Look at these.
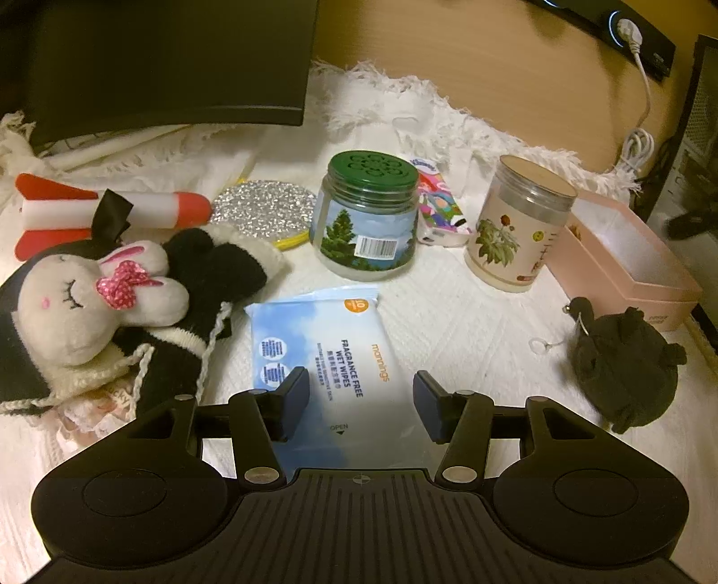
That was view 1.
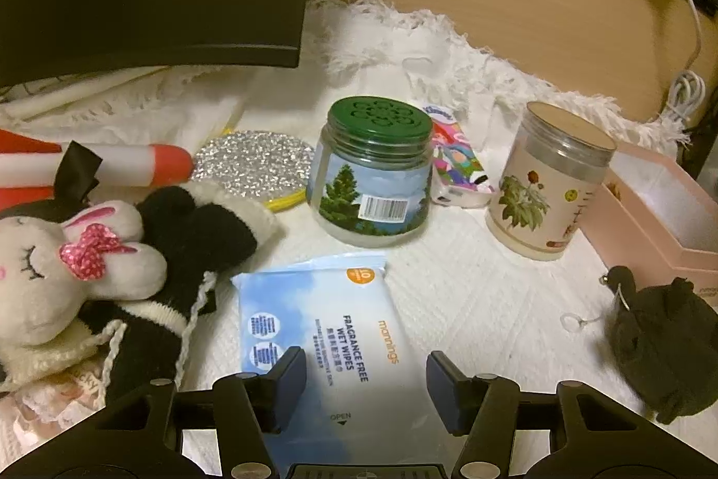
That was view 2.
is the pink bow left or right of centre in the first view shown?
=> left
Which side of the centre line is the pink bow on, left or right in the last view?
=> left
